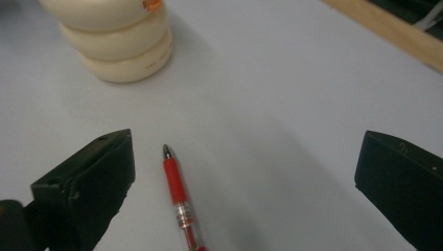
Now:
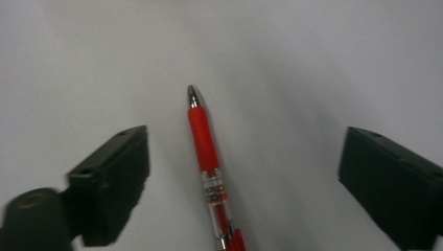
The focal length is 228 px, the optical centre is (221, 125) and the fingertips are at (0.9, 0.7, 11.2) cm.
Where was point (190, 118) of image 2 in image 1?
[165, 167]
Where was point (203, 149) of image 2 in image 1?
[175, 187]
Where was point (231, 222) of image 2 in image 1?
[197, 240]
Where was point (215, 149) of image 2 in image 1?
[184, 189]
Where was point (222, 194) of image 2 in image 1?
[189, 218]
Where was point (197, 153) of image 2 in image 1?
[171, 190]
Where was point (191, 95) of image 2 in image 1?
[166, 153]
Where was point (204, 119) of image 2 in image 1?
[175, 167]
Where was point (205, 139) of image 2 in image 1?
[176, 181]
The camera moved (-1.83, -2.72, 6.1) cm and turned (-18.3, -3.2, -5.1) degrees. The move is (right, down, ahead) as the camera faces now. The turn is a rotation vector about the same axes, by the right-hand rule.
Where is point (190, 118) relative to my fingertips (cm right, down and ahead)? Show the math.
Same point in image 1: (165, 167)
Lens distortion: small
Corrected for the turn = (165, 167) rotated by (18.3, 3.2, 5.1) degrees = (178, 89)
Parallax in y = 89 - 118 = -29 px
Pixels from centre = 89 - 125 = -36 px
Depth = (focal length * move down - pixels from centre * move ahead) / parallax = (228 * (-2.72) - (-36) * 6.1) / (-29) = (-620.16 - (-219.6)) / (-29) = -400.56 / (-29) = 13.8 cm
Right of the camera = (x - centre x) * depth / focal length = (190 - 221) * 13.8 / 228 = -1.9 cm
Down from the camera = (y - centre y) * depth / focal length = (118 - 125) * 13.8 / 228 = -0.4 cm
Offset = (right, down, depth) - fingertips = (-1.9, -0.4, 13.8) - (0.9, 0.7, 11.2) = (-2.8, -1.1, 2.6) cm
Would the fingertips close on that exact spot? no
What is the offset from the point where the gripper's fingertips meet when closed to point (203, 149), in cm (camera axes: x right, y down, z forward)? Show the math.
Same point in image 1: (175, 187)
Lens distortion: small
Corrected for the turn = (175, 187) rotated by (18.3, 3.2, 5.1) degrees = (187, 109)
Parallax in y = 109 - 149 = -40 px
Pixels from centre = 109 - 125 = -16 px
Depth = (focal length * move down - pixels from centre * move ahead) / parallax = (228 * (-2.72) - (-16) * 6.1) / (-40) = (-620.16 - (-97.6)) / (-40) = -522.56 / (-40) = 13.1 cm
Right of the camera = (x - centre x) * depth / focal length = (203 - 221) * 13.1 / 228 = -1.0 cm
Down from the camera = (y - centre y) * depth / focal length = (149 - 125) * 13.1 / 228 = 1.4 cm
Offset = (right, down, depth) - fingertips = (-1.0, 1.4, 13.1) - (0.9, 0.7, 11.2) = (-1.9, 0.7, 1.9) cm
Would the fingertips close on that exact spot? no
